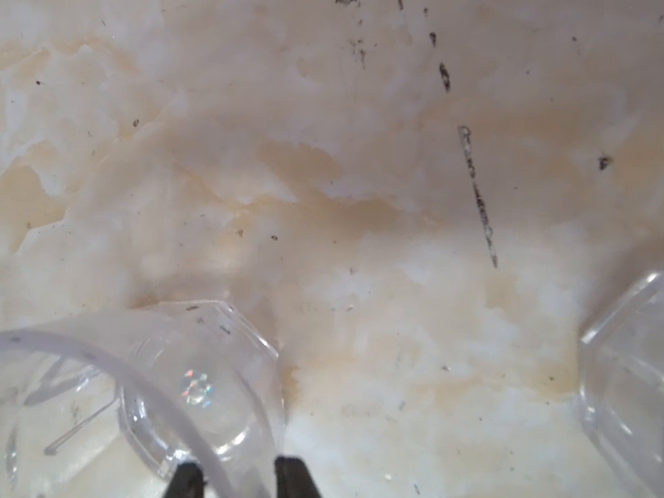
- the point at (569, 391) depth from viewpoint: 16.1 centimeters
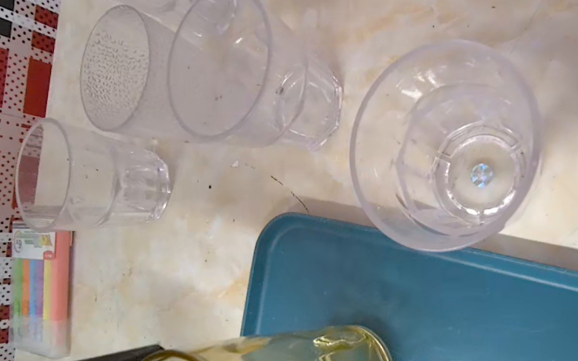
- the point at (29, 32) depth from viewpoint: 62.6 centimeters
